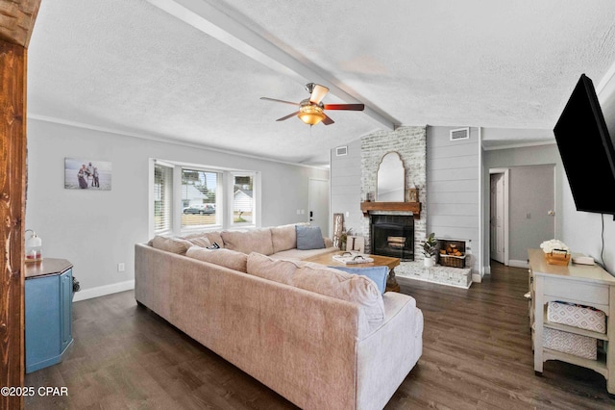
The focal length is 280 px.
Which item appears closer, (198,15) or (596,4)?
(596,4)

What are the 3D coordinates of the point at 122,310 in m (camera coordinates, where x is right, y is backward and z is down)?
(-2.28, -3.41, 1.30)

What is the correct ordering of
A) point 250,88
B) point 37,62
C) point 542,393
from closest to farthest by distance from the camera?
point 542,393
point 37,62
point 250,88

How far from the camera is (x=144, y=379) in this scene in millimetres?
2074

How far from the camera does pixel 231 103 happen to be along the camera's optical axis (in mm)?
3729

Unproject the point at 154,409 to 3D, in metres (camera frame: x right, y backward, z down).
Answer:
(-0.98, -1.77, 1.31)

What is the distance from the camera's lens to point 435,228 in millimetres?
5145

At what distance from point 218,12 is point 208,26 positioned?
0.13m

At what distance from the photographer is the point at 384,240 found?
18.8 feet

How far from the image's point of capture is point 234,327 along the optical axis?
2117 millimetres

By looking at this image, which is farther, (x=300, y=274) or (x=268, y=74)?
(x=268, y=74)

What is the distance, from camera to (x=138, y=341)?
2.65 metres

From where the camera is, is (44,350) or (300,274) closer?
(300,274)

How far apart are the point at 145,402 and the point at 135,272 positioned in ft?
6.84

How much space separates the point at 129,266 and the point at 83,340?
69.0 inches

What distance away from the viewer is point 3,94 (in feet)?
3.95

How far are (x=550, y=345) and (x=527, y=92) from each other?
2335 millimetres

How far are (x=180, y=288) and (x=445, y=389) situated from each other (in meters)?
2.40

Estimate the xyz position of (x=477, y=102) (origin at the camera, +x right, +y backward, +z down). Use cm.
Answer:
(207, -338, -125)

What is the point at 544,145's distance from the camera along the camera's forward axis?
16.2 ft

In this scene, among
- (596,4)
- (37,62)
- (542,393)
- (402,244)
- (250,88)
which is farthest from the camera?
(402,244)

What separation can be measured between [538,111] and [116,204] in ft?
18.9

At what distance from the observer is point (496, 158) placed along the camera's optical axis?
541 centimetres
